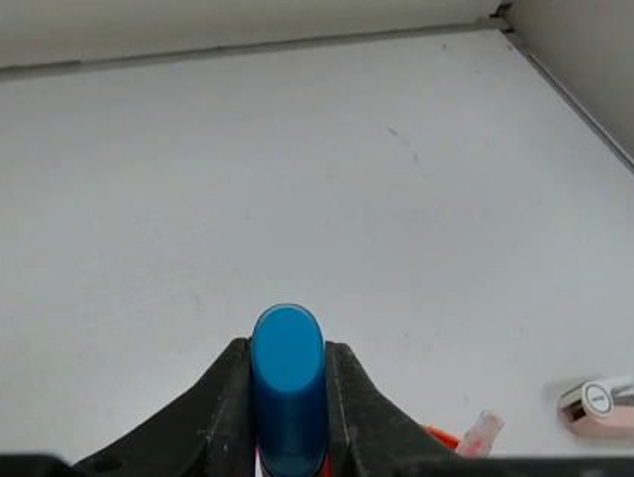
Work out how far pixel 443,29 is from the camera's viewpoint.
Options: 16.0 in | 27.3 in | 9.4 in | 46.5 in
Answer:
27.3 in
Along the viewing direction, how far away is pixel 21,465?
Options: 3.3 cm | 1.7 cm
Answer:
3.3 cm
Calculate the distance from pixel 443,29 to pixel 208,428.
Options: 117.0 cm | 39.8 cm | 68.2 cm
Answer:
68.2 cm
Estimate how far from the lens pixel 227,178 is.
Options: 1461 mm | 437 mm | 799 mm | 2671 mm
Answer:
437 mm
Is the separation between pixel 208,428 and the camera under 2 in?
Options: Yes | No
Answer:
No
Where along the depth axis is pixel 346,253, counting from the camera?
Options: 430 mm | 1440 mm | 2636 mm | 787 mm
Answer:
430 mm
